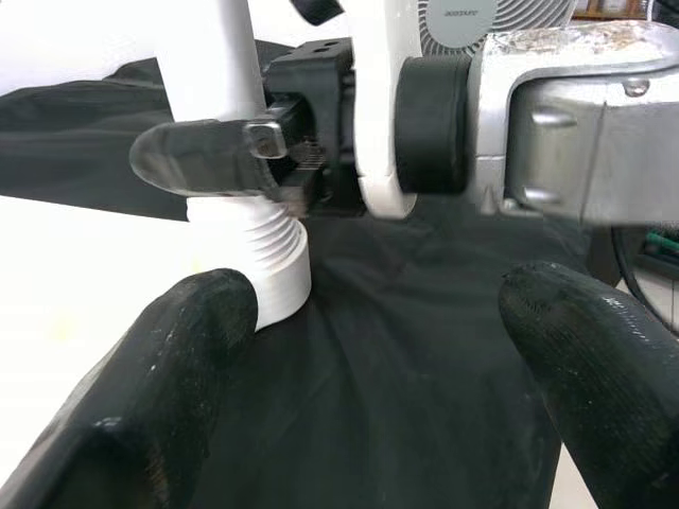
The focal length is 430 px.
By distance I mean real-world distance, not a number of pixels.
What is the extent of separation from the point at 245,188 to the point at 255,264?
5.7cm

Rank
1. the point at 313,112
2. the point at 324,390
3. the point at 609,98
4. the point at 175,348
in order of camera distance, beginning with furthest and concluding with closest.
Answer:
1. the point at 324,390
2. the point at 313,112
3. the point at 609,98
4. the point at 175,348

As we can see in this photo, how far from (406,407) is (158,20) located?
0.584ft

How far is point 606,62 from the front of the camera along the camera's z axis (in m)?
0.108

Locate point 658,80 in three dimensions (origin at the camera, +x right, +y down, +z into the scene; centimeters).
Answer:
(7.6, -4.2, 10.4)

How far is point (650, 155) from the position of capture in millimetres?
110

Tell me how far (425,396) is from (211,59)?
159 mm

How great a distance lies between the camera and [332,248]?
0.272 meters

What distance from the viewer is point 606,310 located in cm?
6.9

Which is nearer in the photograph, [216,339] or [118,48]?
[216,339]

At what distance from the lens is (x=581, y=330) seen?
0.234ft

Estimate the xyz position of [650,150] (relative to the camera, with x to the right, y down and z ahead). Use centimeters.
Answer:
(7.8, -2.6, 10.9)

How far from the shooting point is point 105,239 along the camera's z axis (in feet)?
0.911

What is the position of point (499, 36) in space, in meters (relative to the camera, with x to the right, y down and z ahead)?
(0.045, -0.062, 0.124)

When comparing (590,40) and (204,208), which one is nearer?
(590,40)

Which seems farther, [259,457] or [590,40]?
[259,457]

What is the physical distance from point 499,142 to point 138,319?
10.3 centimetres

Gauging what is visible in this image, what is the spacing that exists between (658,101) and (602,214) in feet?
0.099

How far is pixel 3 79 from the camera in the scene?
485 mm

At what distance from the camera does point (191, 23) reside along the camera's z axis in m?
0.149

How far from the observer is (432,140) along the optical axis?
12.9cm

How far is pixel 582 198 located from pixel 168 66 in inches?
5.77

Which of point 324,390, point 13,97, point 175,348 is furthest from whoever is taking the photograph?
point 13,97
